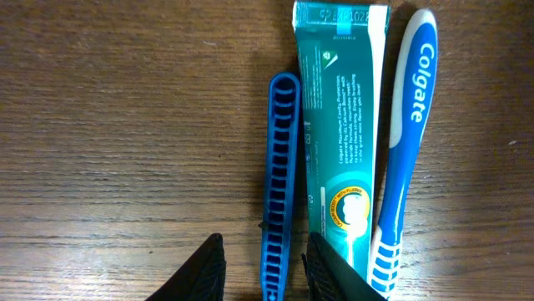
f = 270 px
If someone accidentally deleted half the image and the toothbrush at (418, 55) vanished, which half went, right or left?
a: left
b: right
b
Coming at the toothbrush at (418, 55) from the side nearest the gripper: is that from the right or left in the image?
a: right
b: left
b
